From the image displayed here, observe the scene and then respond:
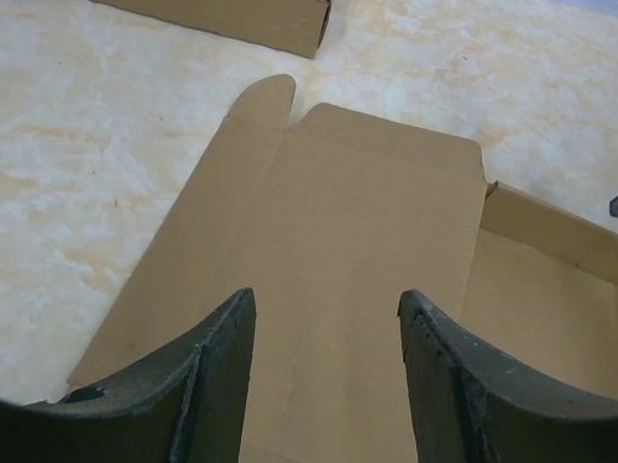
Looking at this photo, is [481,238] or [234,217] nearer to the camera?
[234,217]

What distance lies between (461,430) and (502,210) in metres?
0.374

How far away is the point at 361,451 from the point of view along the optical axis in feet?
0.973

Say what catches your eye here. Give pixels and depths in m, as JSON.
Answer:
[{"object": "lid", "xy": [349, 229], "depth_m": 0.376}]

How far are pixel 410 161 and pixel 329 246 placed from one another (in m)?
0.108

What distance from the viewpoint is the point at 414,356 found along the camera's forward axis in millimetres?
122

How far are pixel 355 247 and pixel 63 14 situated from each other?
35.6 centimetres

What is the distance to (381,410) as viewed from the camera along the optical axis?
31.0 cm

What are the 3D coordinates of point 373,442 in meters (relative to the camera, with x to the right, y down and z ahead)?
(0.041, 0.133, 0.299)

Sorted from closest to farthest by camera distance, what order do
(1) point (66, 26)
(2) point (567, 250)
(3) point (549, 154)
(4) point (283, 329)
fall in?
(4) point (283, 329)
(2) point (567, 250)
(1) point (66, 26)
(3) point (549, 154)

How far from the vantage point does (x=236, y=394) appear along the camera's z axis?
120 mm

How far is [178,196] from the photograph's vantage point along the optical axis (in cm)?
39.8

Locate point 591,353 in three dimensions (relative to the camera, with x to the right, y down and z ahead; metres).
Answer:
(0.249, 0.108, 0.410)

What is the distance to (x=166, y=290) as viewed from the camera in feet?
1.164

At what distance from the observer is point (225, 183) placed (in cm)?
40.3

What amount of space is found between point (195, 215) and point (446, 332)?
31.0 cm

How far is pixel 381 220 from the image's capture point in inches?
14.92

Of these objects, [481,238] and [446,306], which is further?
[481,238]
